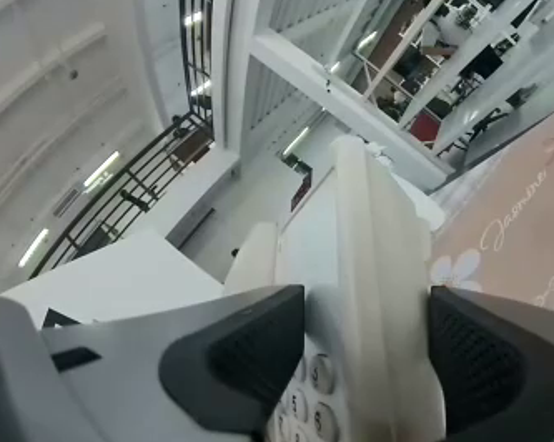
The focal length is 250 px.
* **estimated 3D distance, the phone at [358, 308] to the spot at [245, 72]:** 3.040 m
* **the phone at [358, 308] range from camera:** 0.081 m
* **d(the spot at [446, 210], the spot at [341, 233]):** 0.558 m
